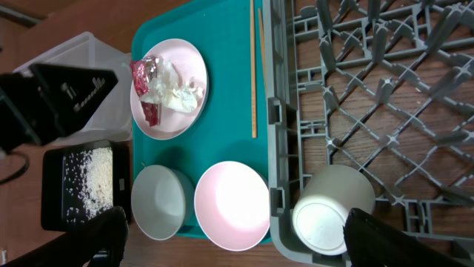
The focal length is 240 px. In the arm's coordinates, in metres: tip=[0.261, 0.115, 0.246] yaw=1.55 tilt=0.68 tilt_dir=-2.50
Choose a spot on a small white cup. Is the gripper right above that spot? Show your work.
Small white cup: at (325, 211)
Where the gripper would land: (311, 180)
Offset right in the picture ~ 0.017 m
Offset up in the picture ~ -0.023 m
Picture right, in the arm's axes = (cos(yaw), sin(yaw)) = (cos(1.55), sin(1.55)) = (0.021, 1.000)
Picture up, in the arm's axes = (-sin(yaw), cos(yaw)) = (-1.000, 0.021)
Move = offset right * picture right + offset up * picture up = 0.017 * (0.021, 1.000) + (-0.023) * (-1.000, 0.021) = (0.023, 0.017) m
New position = tip + move = (0.261, 0.115) + (0.023, 0.017) = (0.284, 0.132) m
Distance to move = sqrt(0.023**2 + 0.017**2) = 0.029 m
Lined up (within 0.02 m)? 0.029 >= 0.02, so no
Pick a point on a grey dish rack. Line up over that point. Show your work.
Grey dish rack: at (385, 88)
Where the gripper would land: (311, 180)
Offset right in the picture ~ 0.071 m
Offset up in the picture ~ 0.088 m
Picture right, in the arm's axes = (cos(yaw), sin(yaw)) = (cos(1.55), sin(1.55)) = (0.021, 1.000)
Picture up, in the arm's axes = (-sin(yaw), cos(yaw)) = (-1.000, 0.021)
Move = offset right * picture right + offset up * picture up = 0.071 * (0.021, 1.000) + 0.088 * (-1.000, 0.021) = (-0.087, 0.073) m
New position = tip + move = (0.261, 0.115) + (-0.087, 0.073) = (0.174, 0.188) m
Distance to move = sqrt((-0.087)**2 + 0.073**2) = 0.114 m
Already lined up (within 0.02 m)? 0.114 >= 0.02, so no
